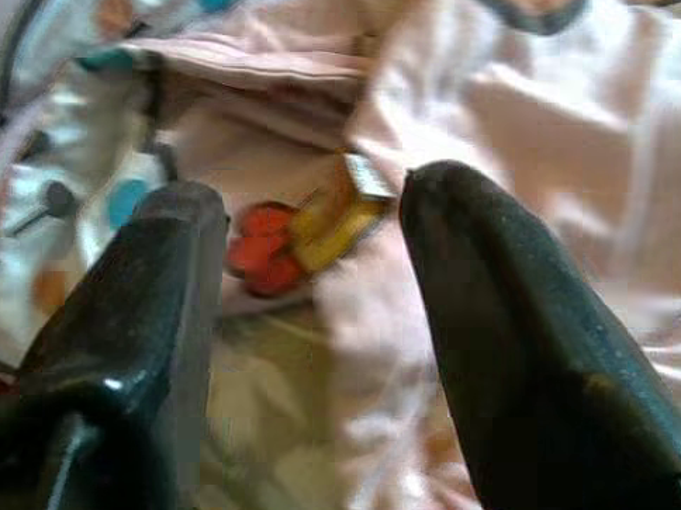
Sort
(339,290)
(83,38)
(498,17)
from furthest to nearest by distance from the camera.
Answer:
(83,38)
(498,17)
(339,290)

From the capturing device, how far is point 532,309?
6.2cm

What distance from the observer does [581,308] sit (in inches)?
2.47

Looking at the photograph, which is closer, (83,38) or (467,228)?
(467,228)

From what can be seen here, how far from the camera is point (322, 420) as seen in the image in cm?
25.3

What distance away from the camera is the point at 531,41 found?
0.828ft

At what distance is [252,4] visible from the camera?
0.37m

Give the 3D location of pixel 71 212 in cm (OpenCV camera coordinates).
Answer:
(-12.9, -2.0, 26.2)

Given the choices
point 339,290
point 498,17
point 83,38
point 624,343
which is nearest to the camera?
point 624,343

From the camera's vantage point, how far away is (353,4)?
28.4 centimetres

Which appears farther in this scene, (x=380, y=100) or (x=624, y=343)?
(x=380, y=100)

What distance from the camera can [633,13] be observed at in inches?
10.91

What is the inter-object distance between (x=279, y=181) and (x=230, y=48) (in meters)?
0.07

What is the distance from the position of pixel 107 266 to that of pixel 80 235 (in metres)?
0.22

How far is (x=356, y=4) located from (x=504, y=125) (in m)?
0.10

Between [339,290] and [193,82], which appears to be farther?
[193,82]

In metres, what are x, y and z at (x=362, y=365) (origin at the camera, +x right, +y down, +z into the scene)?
(0.007, 0.041, 0.206)

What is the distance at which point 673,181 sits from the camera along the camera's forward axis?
0.25 metres

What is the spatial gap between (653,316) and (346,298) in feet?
0.45

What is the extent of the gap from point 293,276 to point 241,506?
13.2cm

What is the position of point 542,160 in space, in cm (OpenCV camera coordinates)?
(8.6, -4.0, 24.7)

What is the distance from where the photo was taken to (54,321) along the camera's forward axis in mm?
60

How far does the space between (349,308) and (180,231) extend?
14.0cm
